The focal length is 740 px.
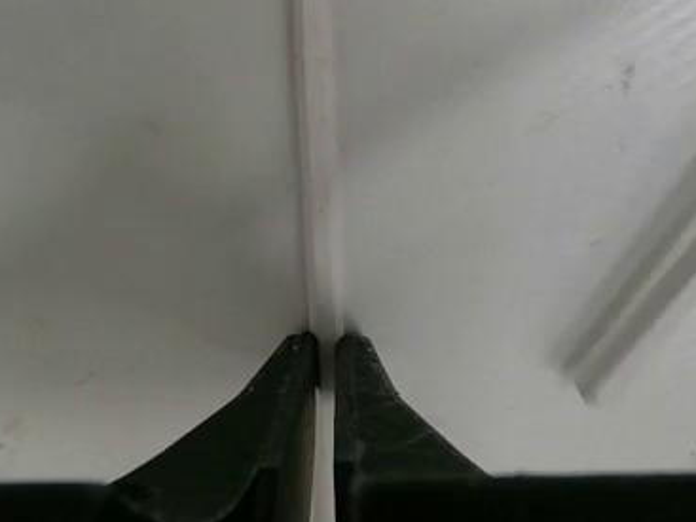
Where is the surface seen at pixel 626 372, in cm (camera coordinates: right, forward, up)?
(5.7, 15.2, -2.3)

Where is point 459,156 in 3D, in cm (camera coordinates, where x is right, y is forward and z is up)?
(1.8, 12.2, 1.7)

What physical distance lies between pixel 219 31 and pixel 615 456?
126mm

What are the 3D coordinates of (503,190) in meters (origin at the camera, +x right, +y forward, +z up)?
(0.026, 0.126, 0.012)

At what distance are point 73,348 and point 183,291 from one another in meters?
0.028

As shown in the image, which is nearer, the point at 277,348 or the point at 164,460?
the point at 164,460

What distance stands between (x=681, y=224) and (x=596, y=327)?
0.026m

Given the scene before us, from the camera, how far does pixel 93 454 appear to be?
0.165 meters

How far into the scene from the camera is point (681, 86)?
0.115 metres

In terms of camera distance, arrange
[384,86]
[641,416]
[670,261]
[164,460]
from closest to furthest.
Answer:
[164,460]
[384,86]
[670,261]
[641,416]

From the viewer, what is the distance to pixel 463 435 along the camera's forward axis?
0.162m

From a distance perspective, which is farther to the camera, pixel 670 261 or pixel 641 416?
pixel 641 416

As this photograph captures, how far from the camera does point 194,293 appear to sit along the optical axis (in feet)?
0.455

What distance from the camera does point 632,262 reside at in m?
0.135

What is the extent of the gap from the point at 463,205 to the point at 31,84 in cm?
7.2

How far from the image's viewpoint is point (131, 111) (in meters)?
0.117

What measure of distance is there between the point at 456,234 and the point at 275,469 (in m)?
0.062

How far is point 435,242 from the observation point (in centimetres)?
13.2

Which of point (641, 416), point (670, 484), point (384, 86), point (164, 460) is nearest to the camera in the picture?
point (670, 484)

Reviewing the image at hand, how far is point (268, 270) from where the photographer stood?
0.444ft

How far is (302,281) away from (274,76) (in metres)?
0.040

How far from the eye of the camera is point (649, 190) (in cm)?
12.6

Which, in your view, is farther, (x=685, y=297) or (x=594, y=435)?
(x=594, y=435)
